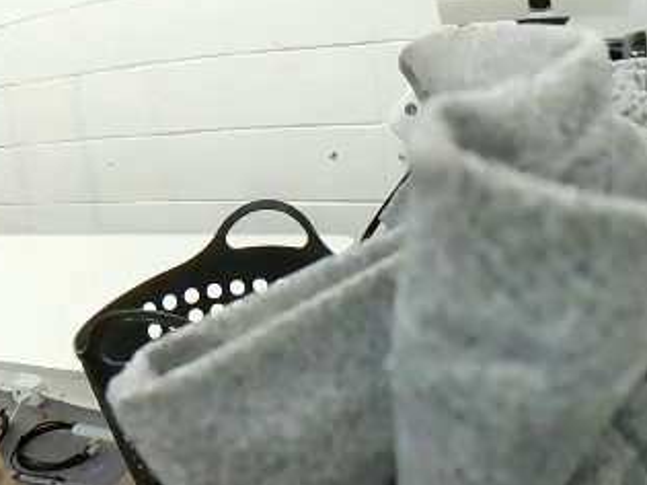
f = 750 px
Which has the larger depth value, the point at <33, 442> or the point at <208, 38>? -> The point at <33, 442>.
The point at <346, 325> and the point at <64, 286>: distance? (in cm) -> 129cm.
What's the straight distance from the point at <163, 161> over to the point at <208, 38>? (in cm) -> 35cm.
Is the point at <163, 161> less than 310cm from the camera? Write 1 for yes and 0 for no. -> 1
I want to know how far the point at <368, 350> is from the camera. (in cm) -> 6cm.
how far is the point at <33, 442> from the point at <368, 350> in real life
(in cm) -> 237cm.
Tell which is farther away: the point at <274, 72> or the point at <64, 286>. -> The point at <274, 72>.
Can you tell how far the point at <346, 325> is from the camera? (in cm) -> 6cm.
